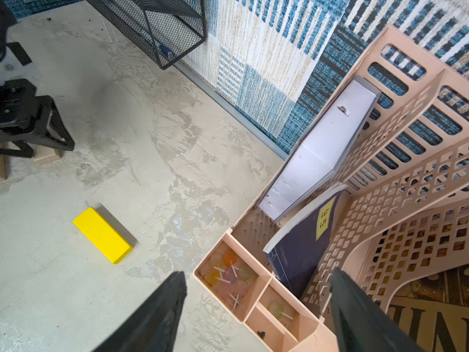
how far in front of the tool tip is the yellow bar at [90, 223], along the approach 17.8cm
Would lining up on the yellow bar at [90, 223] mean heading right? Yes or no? No
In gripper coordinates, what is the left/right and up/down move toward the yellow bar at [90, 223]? 26.4cm left, 11.2cm down
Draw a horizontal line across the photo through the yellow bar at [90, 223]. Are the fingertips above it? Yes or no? No
